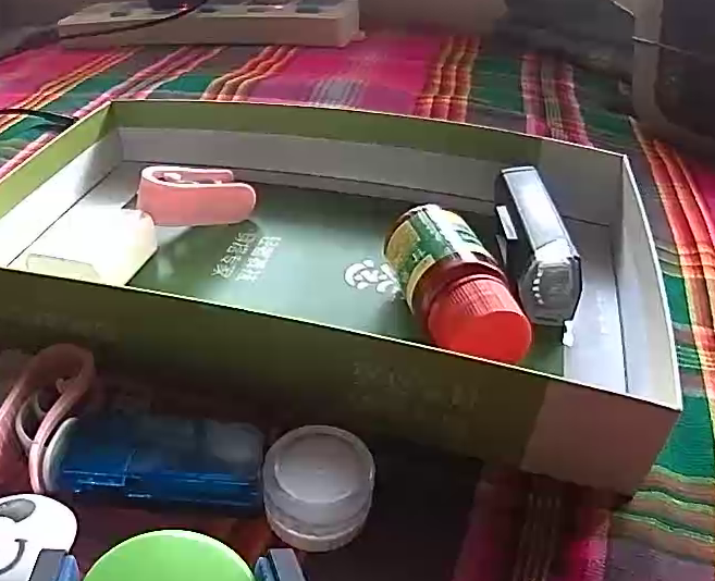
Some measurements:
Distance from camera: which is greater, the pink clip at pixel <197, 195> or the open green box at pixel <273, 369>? pink clip
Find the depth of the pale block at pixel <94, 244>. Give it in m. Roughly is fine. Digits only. 0.22
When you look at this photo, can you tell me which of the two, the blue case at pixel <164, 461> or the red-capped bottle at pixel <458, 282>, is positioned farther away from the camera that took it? red-capped bottle
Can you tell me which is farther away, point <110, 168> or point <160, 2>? point <160, 2>
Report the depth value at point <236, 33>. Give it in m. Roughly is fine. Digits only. 0.51
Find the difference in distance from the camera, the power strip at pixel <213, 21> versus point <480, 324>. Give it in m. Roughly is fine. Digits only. 0.32
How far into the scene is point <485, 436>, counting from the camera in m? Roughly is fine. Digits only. 0.18
